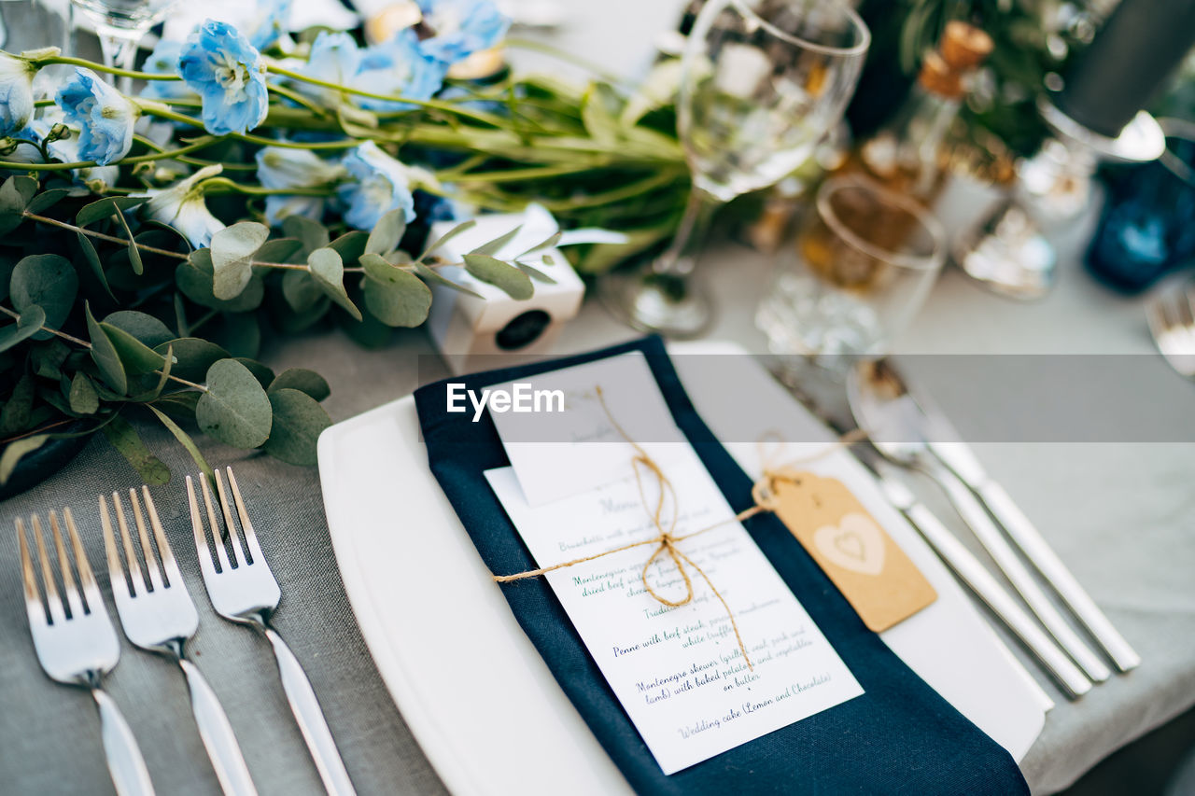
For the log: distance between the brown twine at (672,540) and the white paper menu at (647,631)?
1.5 inches.
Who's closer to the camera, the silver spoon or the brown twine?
The brown twine.
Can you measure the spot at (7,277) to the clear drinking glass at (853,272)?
14.5 inches.
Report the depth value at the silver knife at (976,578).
15.7 inches.
